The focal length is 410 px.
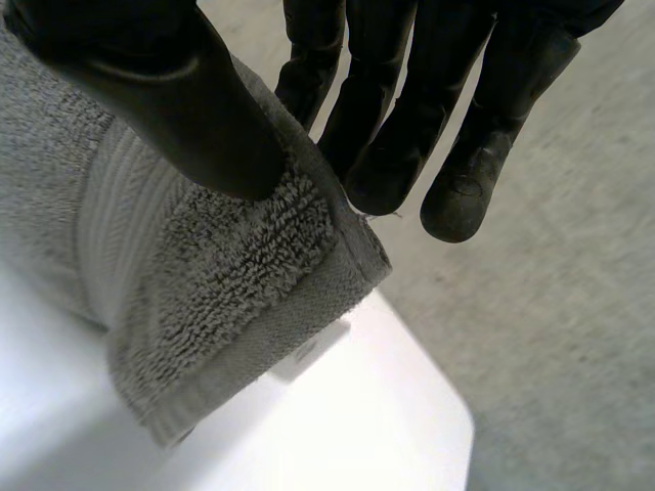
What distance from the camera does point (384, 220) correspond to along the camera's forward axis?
734 mm

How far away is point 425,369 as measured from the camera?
70.7 cm

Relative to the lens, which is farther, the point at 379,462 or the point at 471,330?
the point at 471,330

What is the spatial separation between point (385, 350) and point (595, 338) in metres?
0.33

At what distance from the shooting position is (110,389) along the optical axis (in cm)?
30.8

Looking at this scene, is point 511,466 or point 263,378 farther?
point 511,466

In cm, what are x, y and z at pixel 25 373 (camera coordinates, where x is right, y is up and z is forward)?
(-20.6, -9.1, 27.5)

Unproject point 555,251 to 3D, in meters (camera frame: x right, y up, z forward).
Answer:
(0.361, -0.014, 0.625)

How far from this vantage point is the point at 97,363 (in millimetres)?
312

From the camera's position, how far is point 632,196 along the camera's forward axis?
1.870ft

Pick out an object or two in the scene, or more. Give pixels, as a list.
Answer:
- towel [204,275]

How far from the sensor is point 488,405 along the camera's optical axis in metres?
0.71

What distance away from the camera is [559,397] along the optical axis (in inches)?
26.04

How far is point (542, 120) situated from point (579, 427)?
1.638ft

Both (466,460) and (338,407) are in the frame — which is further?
(466,460)

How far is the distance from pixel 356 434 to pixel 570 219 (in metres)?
0.45

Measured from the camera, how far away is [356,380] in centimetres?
54.5

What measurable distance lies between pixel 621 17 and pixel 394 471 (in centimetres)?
66.4
